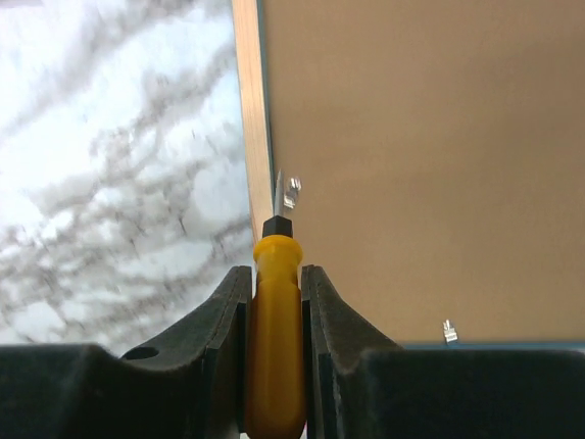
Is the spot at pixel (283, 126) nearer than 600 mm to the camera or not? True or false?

True

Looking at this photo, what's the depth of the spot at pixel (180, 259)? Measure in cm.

29.0 cm

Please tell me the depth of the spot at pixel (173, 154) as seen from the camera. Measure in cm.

27.1 cm

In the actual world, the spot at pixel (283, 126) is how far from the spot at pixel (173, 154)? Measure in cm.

7.9 cm

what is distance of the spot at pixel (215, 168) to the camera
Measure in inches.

10.6 in

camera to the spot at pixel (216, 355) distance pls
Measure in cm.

7.7 cm

